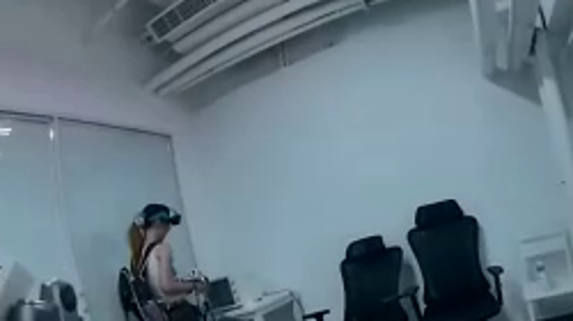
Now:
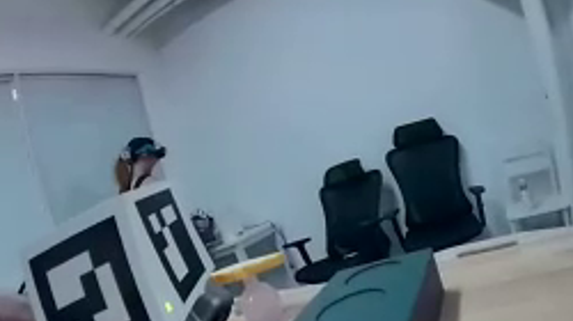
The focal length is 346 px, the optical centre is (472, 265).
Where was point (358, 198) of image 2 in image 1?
[378, 273]
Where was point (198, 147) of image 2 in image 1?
[223, 211]
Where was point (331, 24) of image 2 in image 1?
[361, 105]
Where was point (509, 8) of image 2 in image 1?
[529, 98]
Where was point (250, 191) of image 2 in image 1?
[272, 258]
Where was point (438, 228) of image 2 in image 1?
[456, 305]
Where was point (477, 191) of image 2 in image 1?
[496, 271]
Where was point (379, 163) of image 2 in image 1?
[400, 241]
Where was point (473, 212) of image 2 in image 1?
[490, 290]
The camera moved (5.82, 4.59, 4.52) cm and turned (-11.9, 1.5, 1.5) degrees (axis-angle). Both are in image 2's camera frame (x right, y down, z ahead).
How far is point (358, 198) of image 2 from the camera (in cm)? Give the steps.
Match in image 1: (378, 273)
Lens distortion: small
With the camera's turn undone = (378, 273) rotated by (11.9, -1.5, -1.5) degrees = (366, 203)
Parallax in x = 366 − 358 = 8 px, too small to triangulate
Depth by eye ≈ 236.6 cm
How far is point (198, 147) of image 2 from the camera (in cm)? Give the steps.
Match in image 1: (223, 211)
Lens distortion: too large to triangulate
Depth by eye ≈ 240.4 cm
